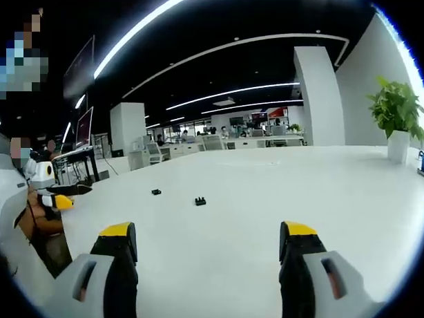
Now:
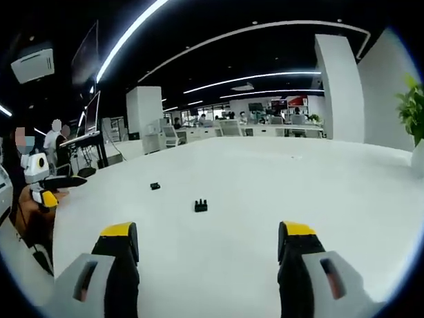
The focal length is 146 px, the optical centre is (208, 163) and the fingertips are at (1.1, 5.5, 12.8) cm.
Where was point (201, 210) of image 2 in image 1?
[200, 204]
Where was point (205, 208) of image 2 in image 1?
[204, 202]
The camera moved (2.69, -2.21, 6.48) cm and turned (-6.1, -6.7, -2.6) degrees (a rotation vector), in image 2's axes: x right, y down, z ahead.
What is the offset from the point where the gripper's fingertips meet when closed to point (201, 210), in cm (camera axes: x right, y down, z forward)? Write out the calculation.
Match in image 1: (200, 204)
Lens distortion: small
Without the rotation = (200, 204) rotated by (6.1, 6.7, 2.6) degrees = (216, 188)
Disparity in y = 188 - 210 = -22 px
Pixels from centre = 188 - 163 = 25 px
Depth = (focal length · move down - pixels from centre · move ahead) / disparity = (146 · (-2.21) - 25 · 6.48) / (-22) = (-322.66 - 162) / (-22) = -484.66 / (-22) = 22.0 cm
Right of the camera ≈ -1.2 cm
Down from the camera ≈ 7.4 cm
Offset = (right, down, depth) - fingertips = (-1.2, 7.4, 22.0) - (1.1, 5.5, 12.8) = (-2.3, 1.9, 9.2) cm
Between the fingers? no
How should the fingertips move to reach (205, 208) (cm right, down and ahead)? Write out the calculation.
Match in image 1: (204, 202)
Lens distortion: small
Without the rotation = (204, 202) rotated by (6.1, 6.7, 2.6) degrees = (220, 186)
Disparity in y = 186 - 208 = -22 px
Pixels from centre = 186 - 163 = 23 px
Depth = (focal length · move down - pixels from centre · move ahead) / disparity = (146 · (-2.21) - 23 · 6.48) / (-22) = (-322.66 - 149.04) / (-22) = -471.7 / (-22) = 21.4 cm
Right of the camera ≈ -0.5 cm
Down from the camera ≈ 6.8 cm
Offset = (right, down, depth) - fingertips = (-0.5, 6.8, 21.4) - (1.1, 5.5, 12.8) = (-1.6, 1.3, 8.6) cm
Between the fingers? no
